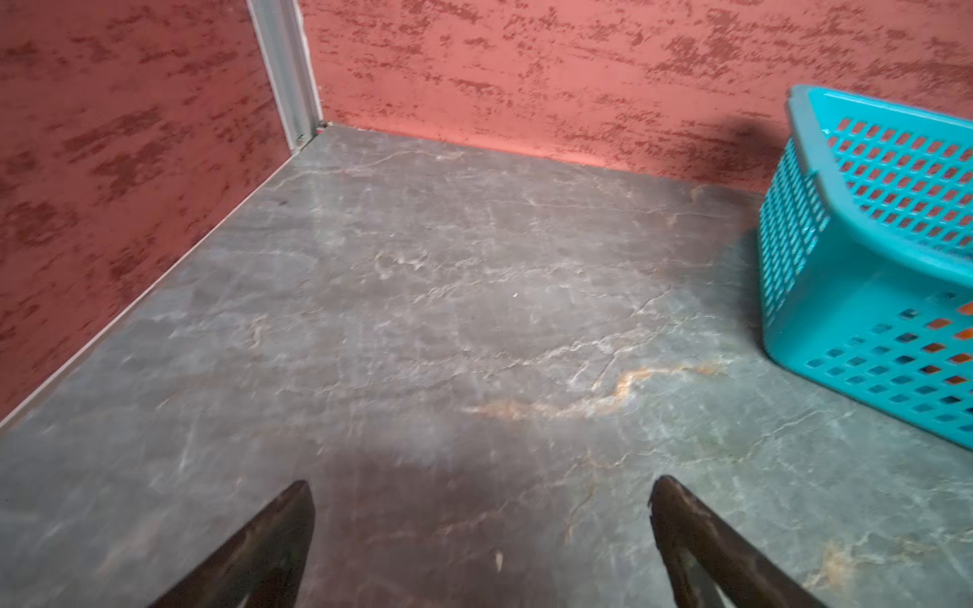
Input: how much do i slide the jaws over and up or down so they're lined up on the teal basket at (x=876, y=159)
A. 34.2 cm to the right, then 5.8 cm up
B. 34.2 cm to the left, then 5.8 cm down
C. 34.2 cm to the left, then 5.8 cm up
D. 34.2 cm to the right, then 5.8 cm down
Output: A
Input: What's the approach-axis offset to the teal basket from the fingertips?
A. 25.2 cm
B. 13.4 cm
Output: A
